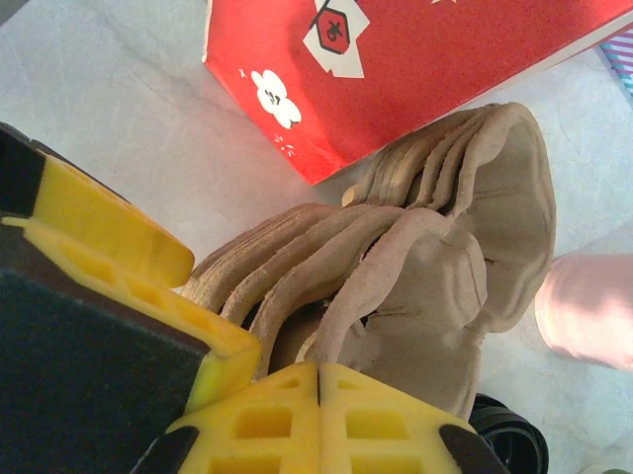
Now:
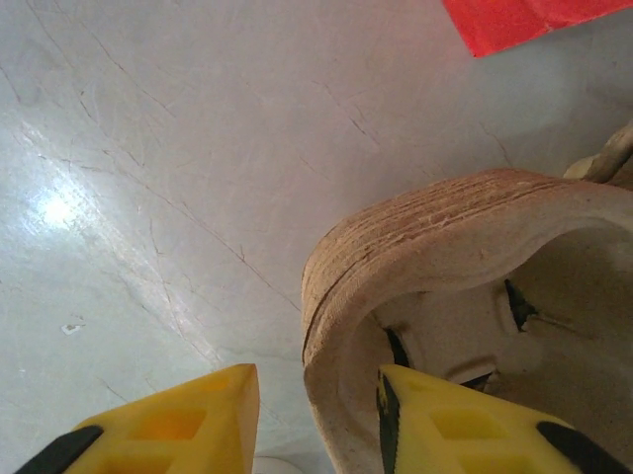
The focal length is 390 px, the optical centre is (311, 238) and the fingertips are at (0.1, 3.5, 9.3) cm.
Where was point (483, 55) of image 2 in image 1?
[313, 184]
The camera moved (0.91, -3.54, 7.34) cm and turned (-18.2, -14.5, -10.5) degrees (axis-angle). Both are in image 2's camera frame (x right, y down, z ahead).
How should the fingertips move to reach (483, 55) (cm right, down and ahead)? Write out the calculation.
Match in image 1: (313, 184)
Lens distortion: small
Without the rotation = (313, 184) rotated by (18.2, 14.5, 10.5) degrees = (444, 53)
Disparity in x = 444 - 483 = -39 px
Pixels from centre = 444 - 311 = 133 px
Depth = (focal length * move right - pixels from centre * move ahead) / disparity = (390 * 0.91 - 133 * 7.34) / (-39) = (354.9 - 976.22) / (-39) = -621.32 / (-39) = 15.9 cm
Right of the camera = (x - centre x) * depth / focal length = (483 - 311) * 15.9 / 390 = 7.0 cm
Down from the camera = (y - centre y) * depth / focal length = (55 - 238) * 15.9 / 390 = -7.5 cm
From the fingertips = (right, down, depth) - fingertips = (7.0, -7.5, 15.9) - (0.1, 3.5, 9.3) = (6.9, -11.0, 6.6) cm
Between the fingers? no
